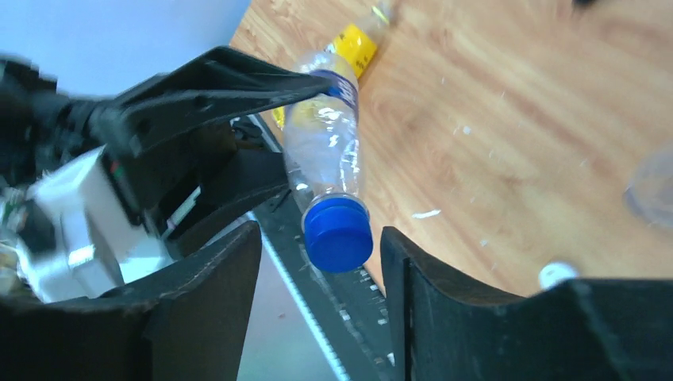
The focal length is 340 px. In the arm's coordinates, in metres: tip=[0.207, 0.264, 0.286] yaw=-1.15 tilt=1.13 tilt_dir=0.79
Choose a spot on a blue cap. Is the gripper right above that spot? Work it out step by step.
Blue cap: at (337, 230)
Spot straight below the gripper: (319, 229)
Gap right in the picture ≈ 0.011 m
Gap up in the picture ≈ 0.000 m
Picture right, in the arm's axes = (cos(yaw), sin(yaw)) = (cos(-1.15), sin(-1.15)) = (0.408, -0.913)
Picture up, in the arm's axes = (-sin(yaw), cos(yaw)) = (0.913, 0.408)
Move = gap right * picture right + gap up * picture up = 0.011 * (0.408, -0.913) + 0.000 * (0.913, 0.408) = (0.004, -0.010) m
Goal = tip + move = (0.207, 0.264) + (0.004, -0.010) = (0.211, 0.254) m
Distance to move = sqrt(0.004^2 + (-0.010)^2) = 0.011 m
Lined up (within 0.02 m)? 0.011 < 0.02, so yes
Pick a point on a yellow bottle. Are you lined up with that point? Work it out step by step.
Yellow bottle: at (360, 37)
Spot straight below the gripper: (319, 229)
Gap right in the picture ≈ -0.130 m, ignoring height (the point only appears right of the landing spot because of the viewpoint)
Gap up in the picture ≈ 0.250 m
Picture right, in the arm's axes = (cos(yaw), sin(yaw)) = (cos(-1.15), sin(-1.15)) = (0.408, -0.913)
Picture up, in the arm's axes = (-sin(yaw), cos(yaw)) = (0.913, 0.408)
Move = gap right * picture right + gap up * picture up = -0.130 * (0.408, -0.913) + 0.250 * (0.913, 0.408) = (0.175, 0.221) m
Goal = tip + move = (0.207, 0.264) + (0.175, 0.221) = (0.382, 0.485) m
Distance to move = sqrt(0.175^2 + 0.221^2) = 0.282 m
Lined up (within 0.02 m)? 0.282 >= 0.02, so no
